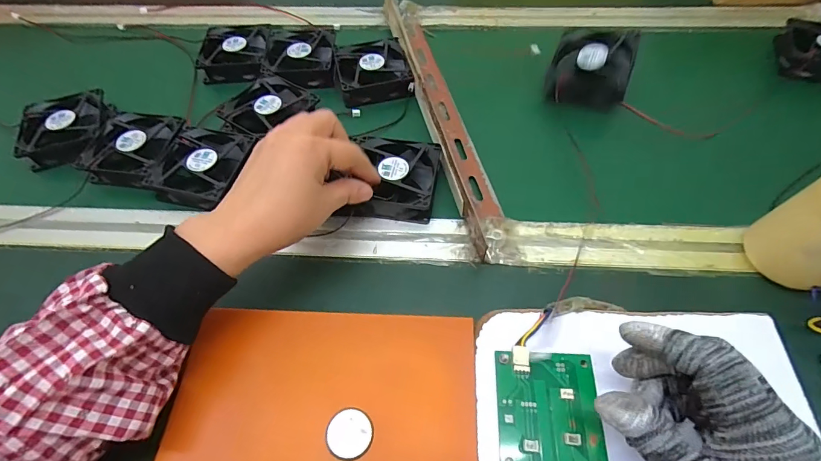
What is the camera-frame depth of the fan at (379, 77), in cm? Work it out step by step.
Edges: (337, 78), (409, 65)
Real span across the line of sight ≈ 8.5 cm
Apparent span = √((409 − 337)² + (78 − 65)²) = 73 px
Focal length ≈ 410 px
Depth = focal length × real span ÷ apparent span = 410 × 8.5 ÷ 73 = 47.7 cm
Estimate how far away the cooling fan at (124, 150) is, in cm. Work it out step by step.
Edges: (77, 167), (184, 120)
Real span across the line of sight ≈ 12.0 cm
Apparent span = √((184 − 77)² + (167 − 120)²) = 117 px
Depth = focal length × real span ÷ apparent span = 410 × 12.0 ÷ 117 = 42.1 cm
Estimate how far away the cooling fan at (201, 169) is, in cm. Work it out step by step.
Edges: (146, 184), (257, 139)
Real span across the line of sight ≈ 11.9 cm
Apparent span = √((257 − 146)² + (184 − 139)²) = 120 px
Depth = focal length × real span ÷ apparent span = 410 × 11.9 ÷ 120 = 40.7 cm
